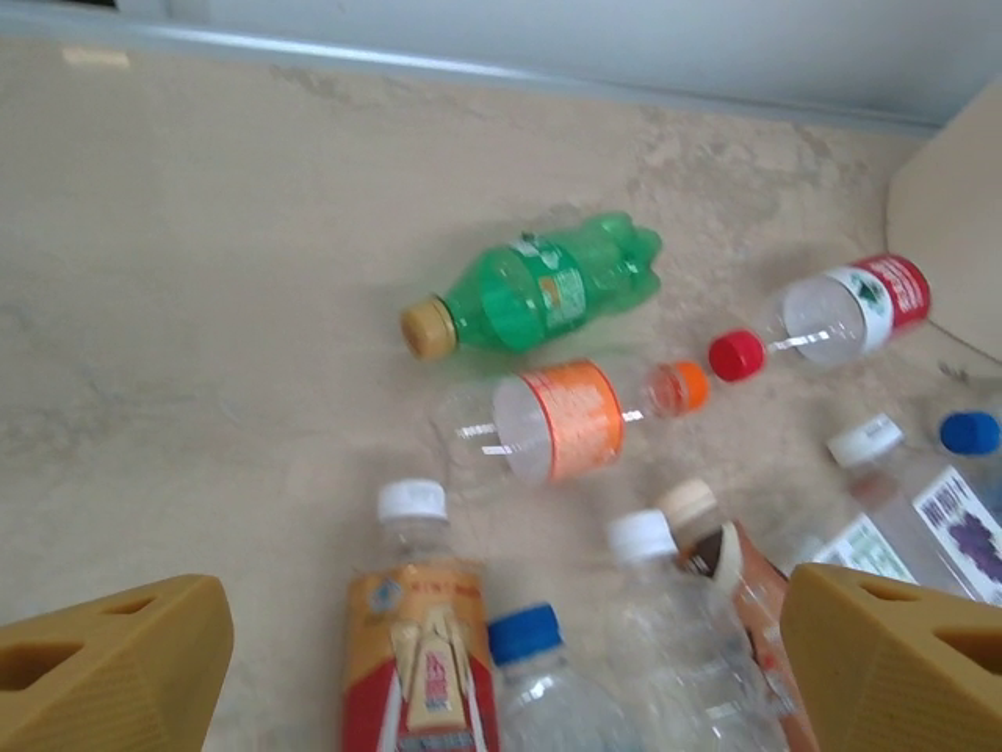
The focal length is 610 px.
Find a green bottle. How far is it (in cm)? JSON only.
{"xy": [539, 290], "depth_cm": 31.7}
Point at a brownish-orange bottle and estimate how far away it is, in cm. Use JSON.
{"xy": [420, 643], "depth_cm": 22.4}
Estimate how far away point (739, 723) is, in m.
0.247
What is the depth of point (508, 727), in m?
0.238
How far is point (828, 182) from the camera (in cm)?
55.0
